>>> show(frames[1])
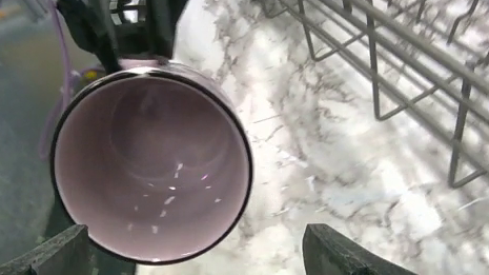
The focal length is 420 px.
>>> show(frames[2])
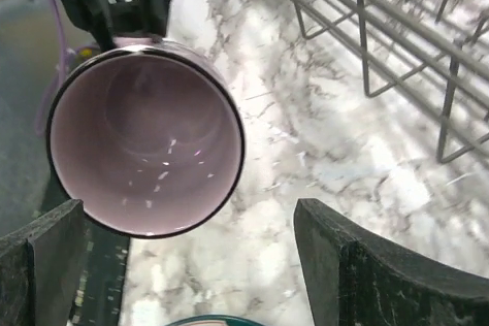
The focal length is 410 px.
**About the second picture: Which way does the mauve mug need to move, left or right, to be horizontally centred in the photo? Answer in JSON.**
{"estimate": "right"}

